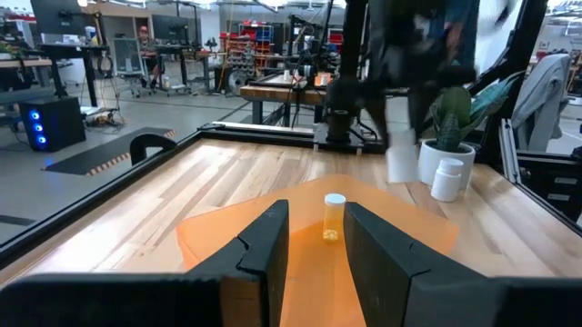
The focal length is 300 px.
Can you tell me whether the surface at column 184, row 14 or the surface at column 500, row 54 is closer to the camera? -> The surface at column 500, row 54.
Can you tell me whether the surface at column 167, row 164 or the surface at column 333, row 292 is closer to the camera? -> The surface at column 333, row 292.
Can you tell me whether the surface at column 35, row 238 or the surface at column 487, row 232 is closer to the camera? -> The surface at column 35, row 238.
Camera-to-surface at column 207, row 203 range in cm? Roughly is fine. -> 49 cm.
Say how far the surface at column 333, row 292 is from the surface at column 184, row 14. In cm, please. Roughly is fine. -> 536 cm.
